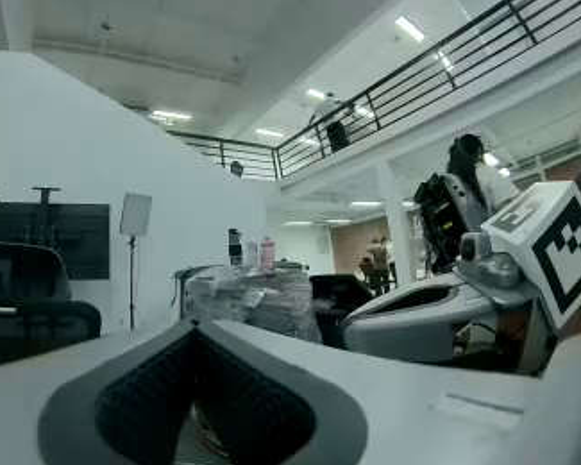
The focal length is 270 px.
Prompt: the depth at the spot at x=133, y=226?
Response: About 2.05m

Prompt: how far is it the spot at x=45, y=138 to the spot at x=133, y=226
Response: About 1.31m

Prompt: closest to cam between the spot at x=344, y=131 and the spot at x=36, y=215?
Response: The spot at x=36, y=215

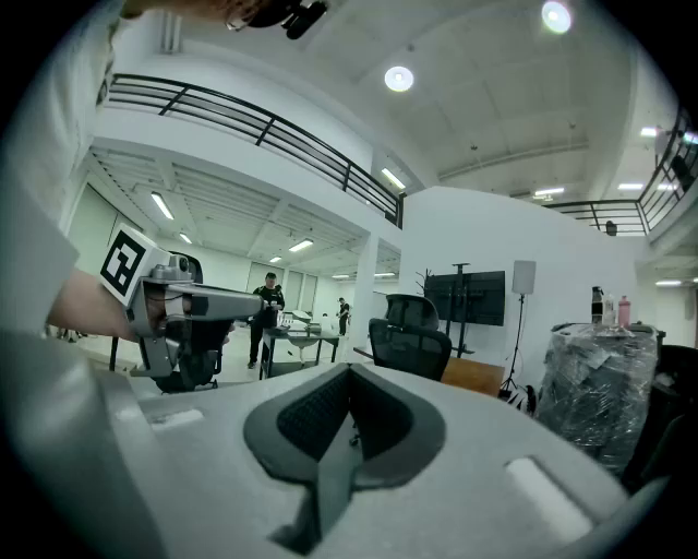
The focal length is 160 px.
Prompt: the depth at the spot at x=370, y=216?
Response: About 2.64m

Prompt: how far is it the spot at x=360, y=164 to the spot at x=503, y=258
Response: About 2.99m

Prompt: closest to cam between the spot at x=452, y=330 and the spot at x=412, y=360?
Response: The spot at x=412, y=360

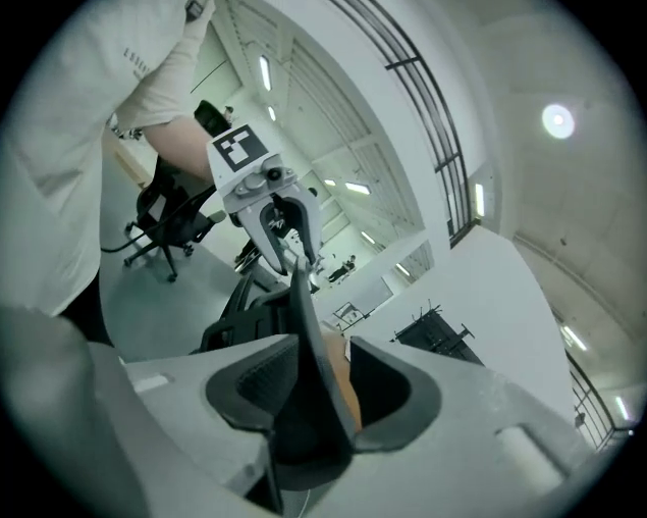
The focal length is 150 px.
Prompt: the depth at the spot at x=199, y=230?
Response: About 0.90m

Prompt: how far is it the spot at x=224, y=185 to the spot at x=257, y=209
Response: About 0.05m

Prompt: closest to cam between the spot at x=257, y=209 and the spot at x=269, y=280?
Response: The spot at x=257, y=209

